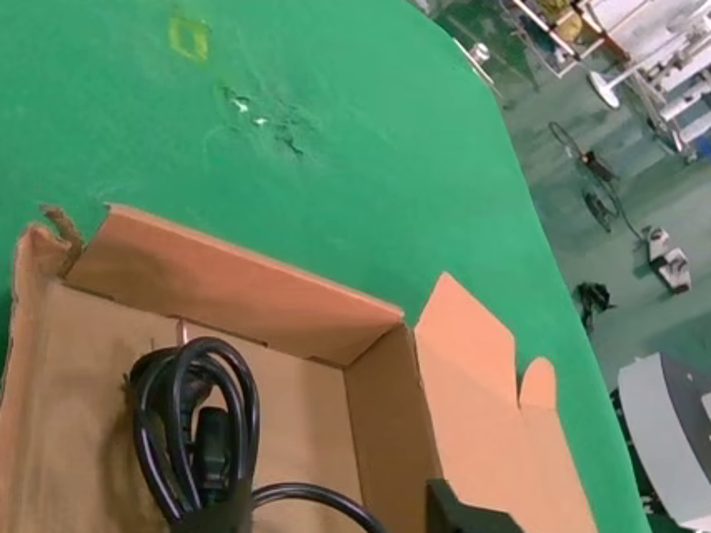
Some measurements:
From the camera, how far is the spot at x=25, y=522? 22.6 cm.
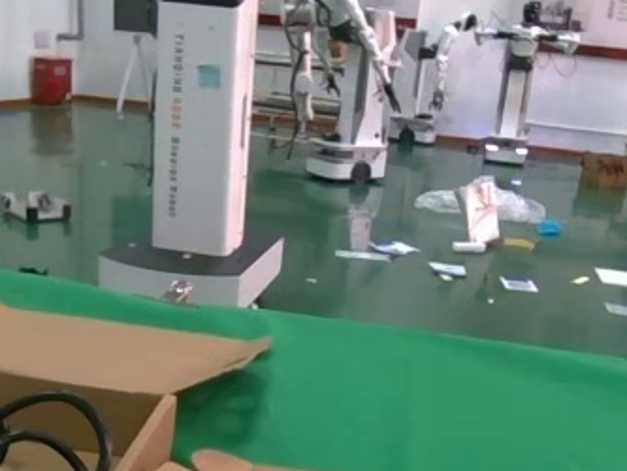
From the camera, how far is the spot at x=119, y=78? 720.0 cm.
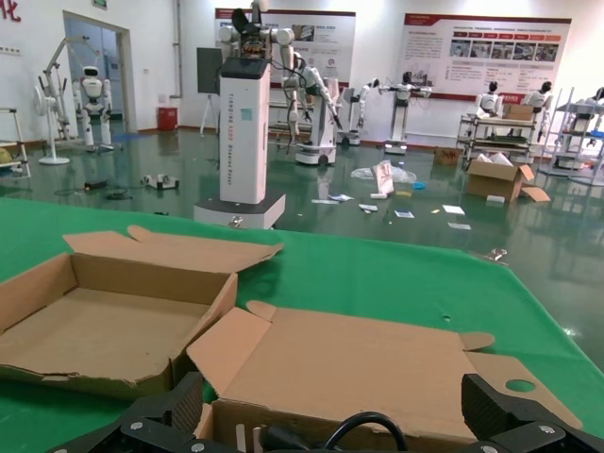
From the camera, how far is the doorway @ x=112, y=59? 595.4 cm.
